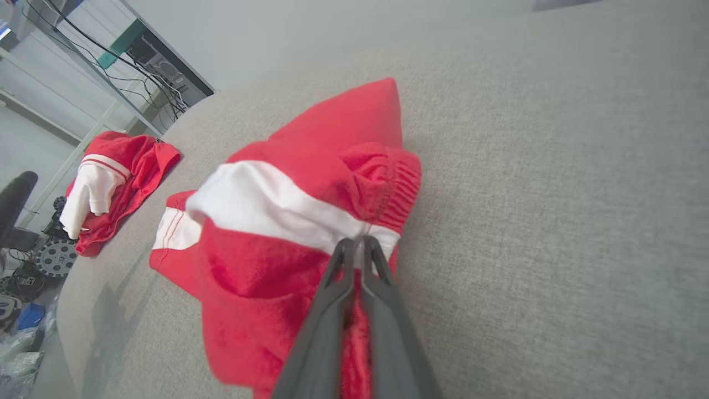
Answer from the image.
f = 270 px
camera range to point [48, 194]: 168.3 centimeters.
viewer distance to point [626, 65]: 13.9 centimeters.
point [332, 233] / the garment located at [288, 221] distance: 1.6 centimeters.
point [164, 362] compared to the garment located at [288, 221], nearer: The garment located at [288, 221].
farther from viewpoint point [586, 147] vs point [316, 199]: Point [586, 147].
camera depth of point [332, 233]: 10.0 centimeters.
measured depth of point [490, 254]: 12.2 centimeters.
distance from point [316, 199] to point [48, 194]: 254.7 centimeters.
